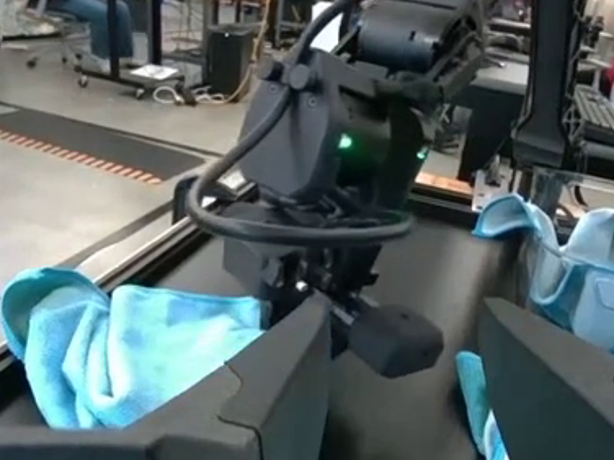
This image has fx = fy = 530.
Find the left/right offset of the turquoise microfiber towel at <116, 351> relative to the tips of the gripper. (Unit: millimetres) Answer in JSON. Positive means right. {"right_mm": -168}
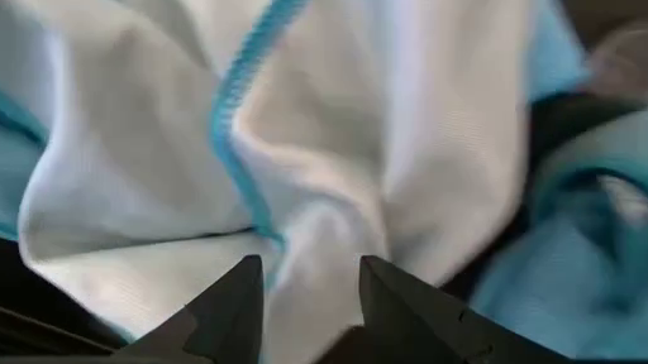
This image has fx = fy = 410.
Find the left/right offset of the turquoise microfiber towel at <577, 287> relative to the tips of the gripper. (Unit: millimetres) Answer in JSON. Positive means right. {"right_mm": 110}
